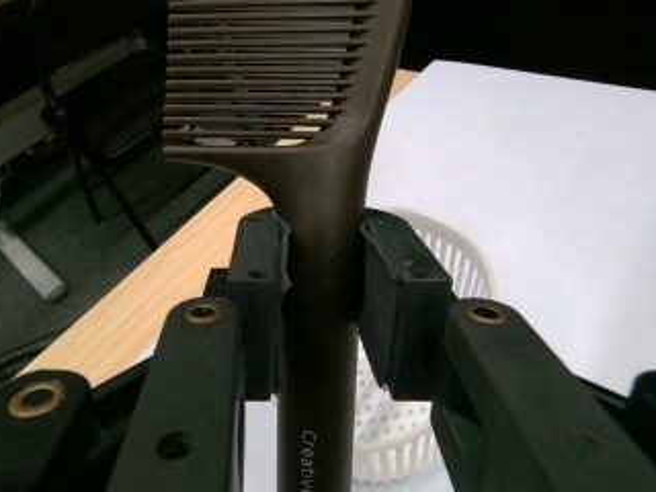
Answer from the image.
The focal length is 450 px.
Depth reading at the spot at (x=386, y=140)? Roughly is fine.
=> Looks like 465 mm.
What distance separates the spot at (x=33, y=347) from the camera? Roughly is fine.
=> 1173 mm from the camera.
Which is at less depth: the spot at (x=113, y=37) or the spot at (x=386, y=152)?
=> Closer: the spot at (x=386, y=152)
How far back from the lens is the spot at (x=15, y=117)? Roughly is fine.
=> It's roughly 1331 mm from the lens.
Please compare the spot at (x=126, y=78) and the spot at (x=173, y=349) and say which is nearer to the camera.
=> I'd say the spot at (x=173, y=349).
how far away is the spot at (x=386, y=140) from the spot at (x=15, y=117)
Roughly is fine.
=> Roughly 1400 mm.
